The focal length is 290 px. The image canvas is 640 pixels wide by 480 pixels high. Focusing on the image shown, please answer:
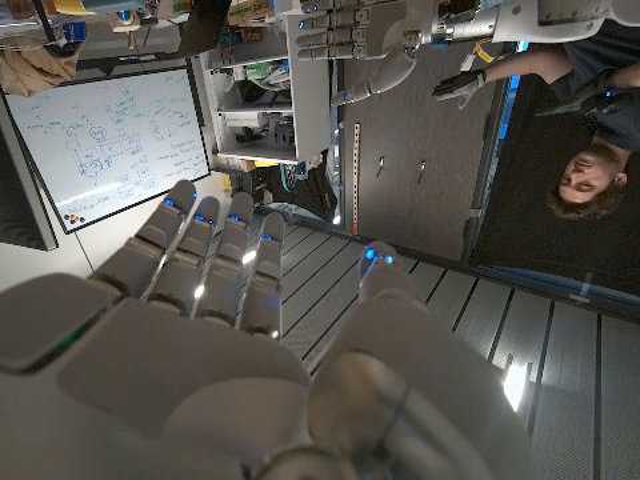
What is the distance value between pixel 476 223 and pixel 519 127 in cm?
59.3

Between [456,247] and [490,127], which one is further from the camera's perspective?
[456,247]

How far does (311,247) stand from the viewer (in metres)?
2.734

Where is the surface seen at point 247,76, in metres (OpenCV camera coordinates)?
(-0.573, -1.166, 2.252)

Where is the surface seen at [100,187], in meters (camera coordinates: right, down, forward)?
(-1.472, -0.328, 1.779)

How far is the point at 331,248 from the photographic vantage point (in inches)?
106.92

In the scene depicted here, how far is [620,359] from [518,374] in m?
0.582

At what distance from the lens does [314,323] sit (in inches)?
77.76

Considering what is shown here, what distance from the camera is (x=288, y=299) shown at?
216.0 cm

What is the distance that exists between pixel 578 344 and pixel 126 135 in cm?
300.3

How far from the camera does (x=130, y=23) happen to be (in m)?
0.949

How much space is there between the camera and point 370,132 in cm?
234.3

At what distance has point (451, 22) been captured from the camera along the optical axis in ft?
1.098

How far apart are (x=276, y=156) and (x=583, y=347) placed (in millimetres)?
2163

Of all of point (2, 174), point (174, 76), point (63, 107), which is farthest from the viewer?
point (174, 76)

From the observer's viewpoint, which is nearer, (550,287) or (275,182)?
(550,287)

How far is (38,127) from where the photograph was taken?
1444 millimetres

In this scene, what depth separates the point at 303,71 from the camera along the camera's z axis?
1.991m

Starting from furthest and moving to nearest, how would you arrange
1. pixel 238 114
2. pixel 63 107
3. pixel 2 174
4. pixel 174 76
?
pixel 238 114 → pixel 174 76 → pixel 63 107 → pixel 2 174

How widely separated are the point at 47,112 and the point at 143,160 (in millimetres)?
587

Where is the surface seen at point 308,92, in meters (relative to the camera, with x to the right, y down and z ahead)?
(-0.094, -0.941, 2.085)

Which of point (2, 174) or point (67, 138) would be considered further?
point (67, 138)

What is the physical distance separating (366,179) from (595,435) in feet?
5.941
